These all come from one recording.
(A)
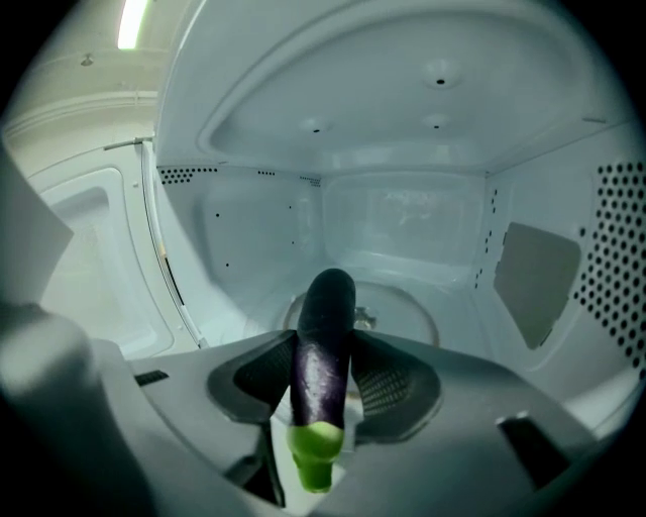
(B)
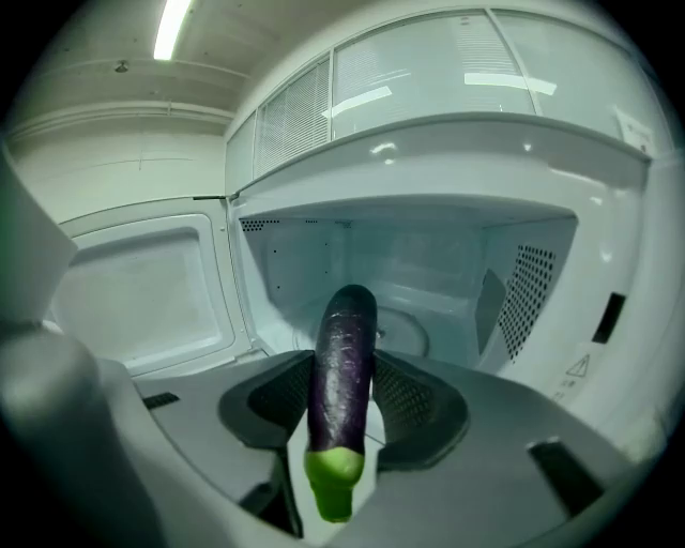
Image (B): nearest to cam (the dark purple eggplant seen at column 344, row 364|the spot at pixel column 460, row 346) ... The dark purple eggplant seen at column 344, row 364.
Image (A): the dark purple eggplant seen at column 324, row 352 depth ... 84 mm.
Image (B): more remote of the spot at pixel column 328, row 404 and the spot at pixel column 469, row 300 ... The spot at pixel column 469, row 300.
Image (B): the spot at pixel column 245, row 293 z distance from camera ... 212 mm.
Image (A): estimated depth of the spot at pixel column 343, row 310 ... 104 mm.
